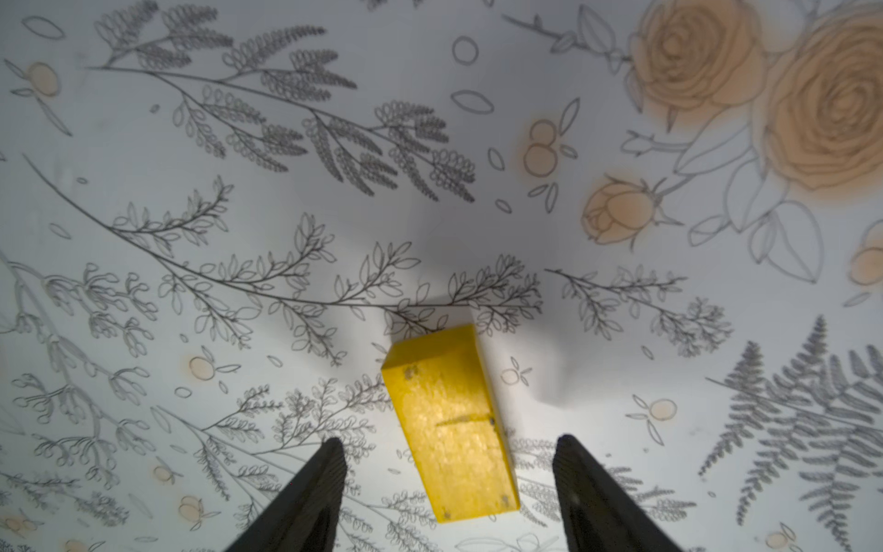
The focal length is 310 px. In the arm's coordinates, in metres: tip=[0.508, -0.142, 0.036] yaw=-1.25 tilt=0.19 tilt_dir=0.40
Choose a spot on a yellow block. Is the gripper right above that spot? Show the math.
Yellow block: at (444, 406)
Spot straight below the gripper: (446, 448)
Offset right in the picture ≈ -0.001 m
Offset up in the picture ≈ 0.014 m
Picture right, in the arm's axes = (cos(yaw), sin(yaw)) = (cos(-1.25), sin(-1.25)) = (0.315, -0.949)
Picture up, in the arm's axes = (-sin(yaw), cos(yaw)) = (0.949, 0.315)
Move = offset right * picture right + offset up * picture up = -0.001 * (0.315, -0.949) + 0.014 * (0.949, 0.315) = (0.013, 0.005) m
Goal = tip + move = (0.508, -0.142) + (0.013, 0.005) = (0.521, -0.137) m
Distance to move = sqrt(0.013^2 + 0.005^2) = 0.014 m
Lined up (within 0.02 m)? 0.014 < 0.02, so yes
